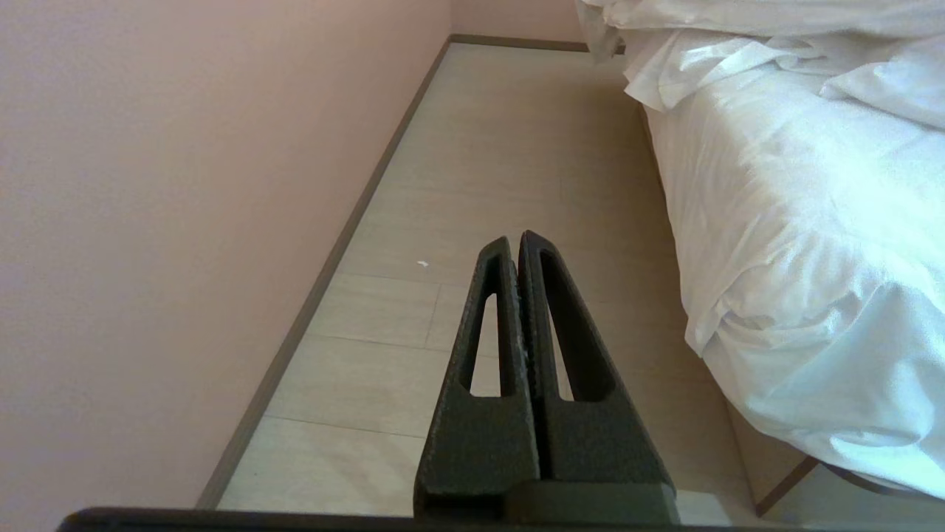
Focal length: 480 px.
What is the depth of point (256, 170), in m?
0.760
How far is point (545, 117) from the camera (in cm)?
166.9
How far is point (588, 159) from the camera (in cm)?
148.8
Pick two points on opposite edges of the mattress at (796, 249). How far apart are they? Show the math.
Real span ≈ 47.9 cm
Edges: (796, 72), (796, 446)
Apparent span = 446 - 72 = 374 px
